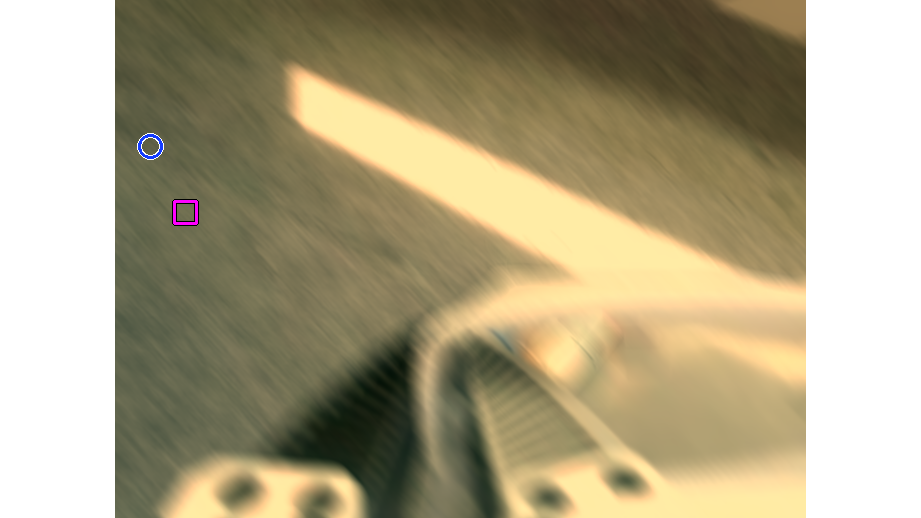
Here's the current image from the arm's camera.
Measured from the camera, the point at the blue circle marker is 12.4 inches away.
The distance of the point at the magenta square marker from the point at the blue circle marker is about 2.1 inches.
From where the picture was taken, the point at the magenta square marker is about 11.9 inches away.
